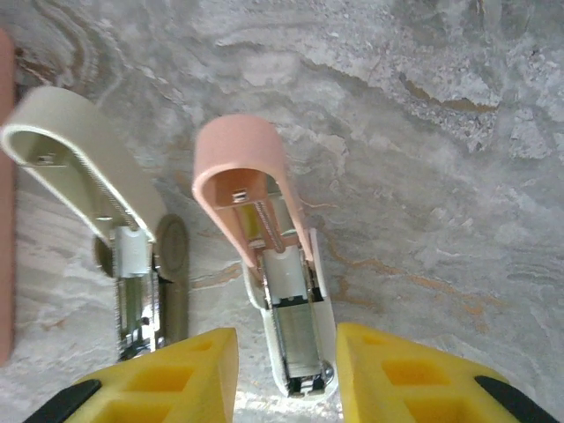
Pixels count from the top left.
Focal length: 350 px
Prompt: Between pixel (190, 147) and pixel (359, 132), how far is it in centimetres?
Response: 7.3 centimetres

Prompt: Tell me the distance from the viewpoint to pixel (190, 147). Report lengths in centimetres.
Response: 15.1 centimetres

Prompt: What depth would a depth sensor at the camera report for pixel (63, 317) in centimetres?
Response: 15.5 centimetres

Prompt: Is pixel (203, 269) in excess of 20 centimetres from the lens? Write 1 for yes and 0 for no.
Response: 0

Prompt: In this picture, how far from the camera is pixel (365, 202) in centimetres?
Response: 14.0 centimetres

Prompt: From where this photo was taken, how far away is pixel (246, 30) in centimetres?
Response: 15.1 centimetres

